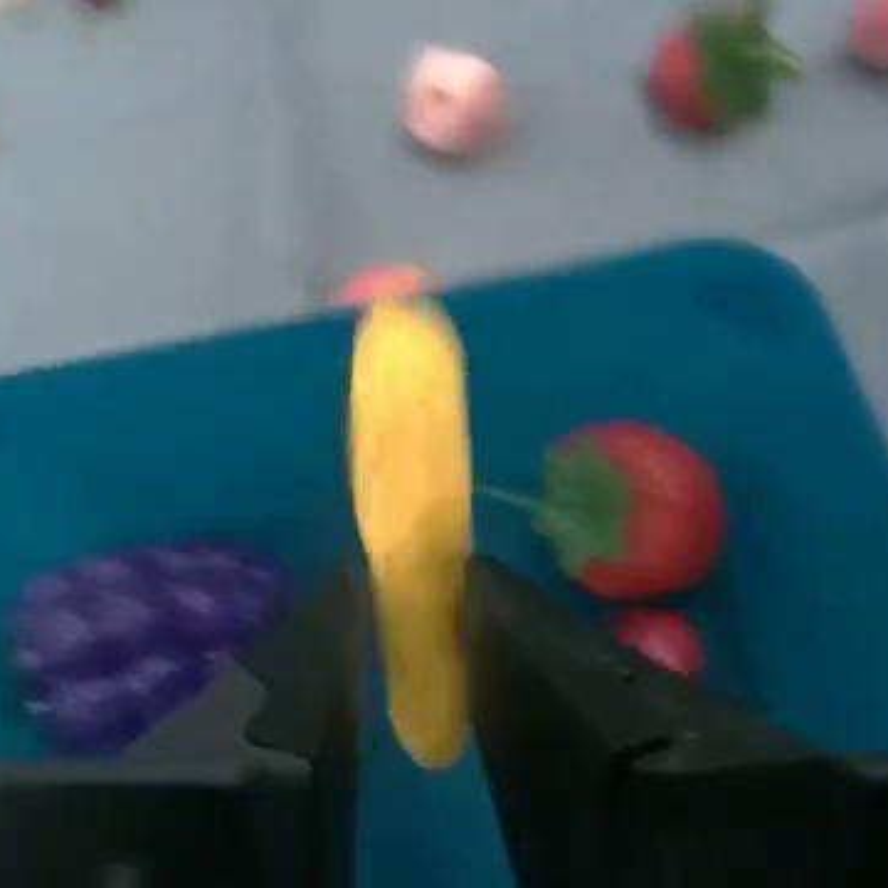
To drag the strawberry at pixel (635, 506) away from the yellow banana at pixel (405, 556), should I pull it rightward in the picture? Yes
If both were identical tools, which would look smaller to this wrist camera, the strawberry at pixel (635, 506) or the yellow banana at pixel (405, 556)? The strawberry
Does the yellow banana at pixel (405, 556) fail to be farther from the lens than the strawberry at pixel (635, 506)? Yes
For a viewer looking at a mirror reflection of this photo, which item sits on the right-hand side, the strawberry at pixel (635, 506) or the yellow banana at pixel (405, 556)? The yellow banana
